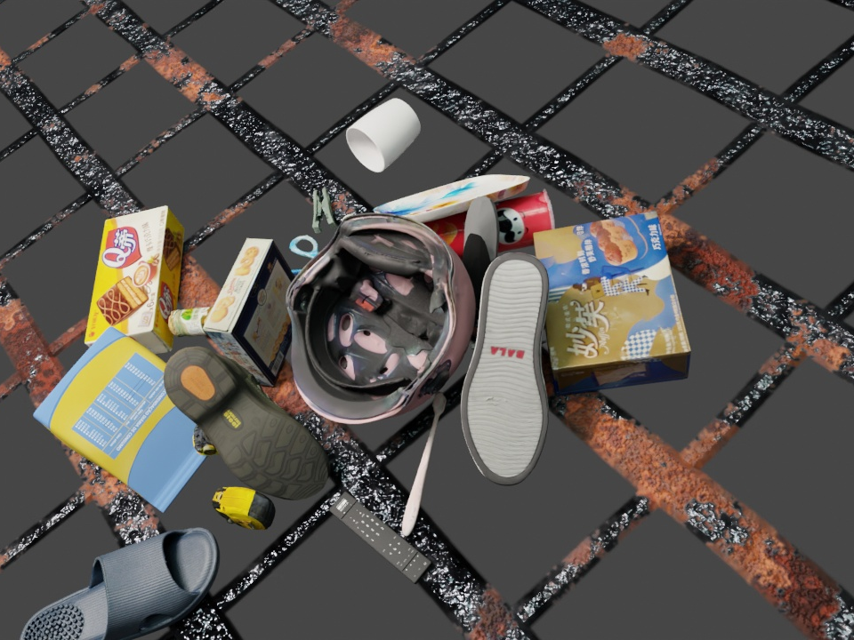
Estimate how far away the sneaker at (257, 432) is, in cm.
99.9
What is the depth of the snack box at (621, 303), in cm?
98.9
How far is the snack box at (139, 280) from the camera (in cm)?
121.7
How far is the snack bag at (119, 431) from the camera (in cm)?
107.0
